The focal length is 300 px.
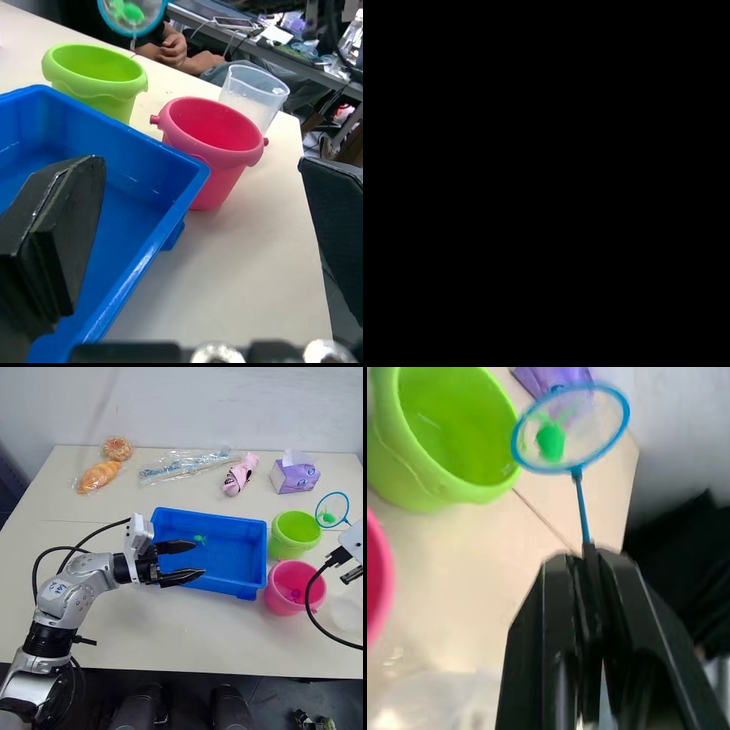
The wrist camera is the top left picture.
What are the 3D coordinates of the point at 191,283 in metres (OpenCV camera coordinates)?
(0.009, 0.089, 0.259)

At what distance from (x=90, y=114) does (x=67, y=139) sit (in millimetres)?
47

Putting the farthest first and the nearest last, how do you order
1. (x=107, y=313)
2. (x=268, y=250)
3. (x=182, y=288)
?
(x=268, y=250) → (x=182, y=288) → (x=107, y=313)

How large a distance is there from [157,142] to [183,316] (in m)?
0.15

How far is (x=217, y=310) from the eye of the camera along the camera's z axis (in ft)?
0.80

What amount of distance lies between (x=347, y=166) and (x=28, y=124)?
0.30 metres

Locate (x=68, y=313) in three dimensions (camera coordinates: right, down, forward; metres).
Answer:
(-0.027, 0.031, 0.070)

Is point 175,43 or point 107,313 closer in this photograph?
point 107,313

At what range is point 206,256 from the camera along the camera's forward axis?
287mm

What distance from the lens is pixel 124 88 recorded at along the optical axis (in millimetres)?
316

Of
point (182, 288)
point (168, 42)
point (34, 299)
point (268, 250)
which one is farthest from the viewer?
point (168, 42)

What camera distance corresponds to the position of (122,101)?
12.79 inches

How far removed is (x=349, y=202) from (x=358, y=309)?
26 mm

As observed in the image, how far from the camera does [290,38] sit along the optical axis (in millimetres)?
1128

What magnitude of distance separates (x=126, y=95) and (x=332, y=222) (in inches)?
11.05

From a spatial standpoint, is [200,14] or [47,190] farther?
[200,14]

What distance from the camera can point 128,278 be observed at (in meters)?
0.16

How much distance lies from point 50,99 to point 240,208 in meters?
0.24

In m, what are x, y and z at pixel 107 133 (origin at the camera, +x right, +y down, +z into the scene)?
(-0.071, -0.046, 0.284)

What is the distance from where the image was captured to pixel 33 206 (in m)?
0.06

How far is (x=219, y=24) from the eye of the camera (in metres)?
1.03

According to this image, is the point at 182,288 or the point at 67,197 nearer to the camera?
the point at 67,197

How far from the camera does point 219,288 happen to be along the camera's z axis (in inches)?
10.36
